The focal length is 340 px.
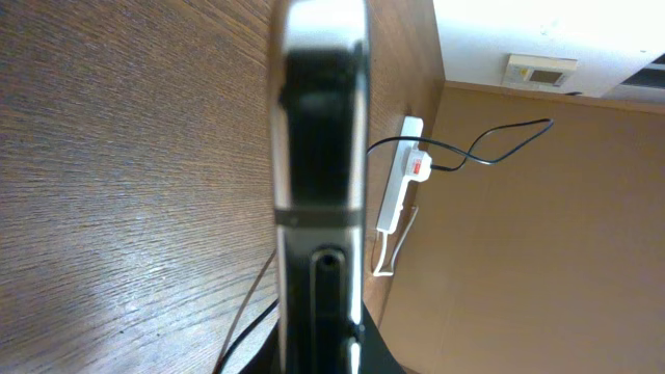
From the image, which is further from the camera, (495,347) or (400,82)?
(495,347)

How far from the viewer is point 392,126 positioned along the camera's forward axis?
0.526m

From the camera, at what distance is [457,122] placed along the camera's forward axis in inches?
35.85

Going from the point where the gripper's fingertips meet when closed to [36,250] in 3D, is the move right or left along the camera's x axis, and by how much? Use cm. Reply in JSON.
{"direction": "left", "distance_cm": 10.0}

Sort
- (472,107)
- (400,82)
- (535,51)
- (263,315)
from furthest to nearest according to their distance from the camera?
(472,107), (535,51), (400,82), (263,315)

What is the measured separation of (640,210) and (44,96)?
1.022 m

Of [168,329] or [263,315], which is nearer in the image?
[168,329]

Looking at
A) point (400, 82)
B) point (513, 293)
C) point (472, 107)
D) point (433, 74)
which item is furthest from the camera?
point (472, 107)

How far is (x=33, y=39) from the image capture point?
0.101 m

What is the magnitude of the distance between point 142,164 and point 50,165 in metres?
0.034

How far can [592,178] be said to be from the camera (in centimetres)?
78.8

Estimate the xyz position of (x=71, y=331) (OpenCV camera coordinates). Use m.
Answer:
(-0.103, 0.057, 0.131)

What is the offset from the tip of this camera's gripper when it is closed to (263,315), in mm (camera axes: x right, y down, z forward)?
(-57, 72, 183)

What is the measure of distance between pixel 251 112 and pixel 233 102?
0.017 metres

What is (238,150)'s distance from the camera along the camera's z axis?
0.649 ft

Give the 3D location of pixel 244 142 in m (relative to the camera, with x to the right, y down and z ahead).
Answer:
(-0.053, -0.027, 0.202)

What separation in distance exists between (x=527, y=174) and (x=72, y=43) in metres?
0.928

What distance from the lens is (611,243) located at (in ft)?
2.522

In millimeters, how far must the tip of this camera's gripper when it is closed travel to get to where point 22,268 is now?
104

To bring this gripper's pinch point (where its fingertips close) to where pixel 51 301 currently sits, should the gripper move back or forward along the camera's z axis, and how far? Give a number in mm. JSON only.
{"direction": "forward", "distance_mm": 26}

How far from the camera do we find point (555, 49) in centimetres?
62.2

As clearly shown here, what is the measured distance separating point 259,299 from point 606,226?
0.860 m

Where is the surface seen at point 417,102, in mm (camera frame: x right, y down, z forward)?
(165, -167, 660)

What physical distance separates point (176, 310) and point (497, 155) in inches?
34.08

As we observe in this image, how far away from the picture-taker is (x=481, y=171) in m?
0.880

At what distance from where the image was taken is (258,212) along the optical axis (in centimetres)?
23.4
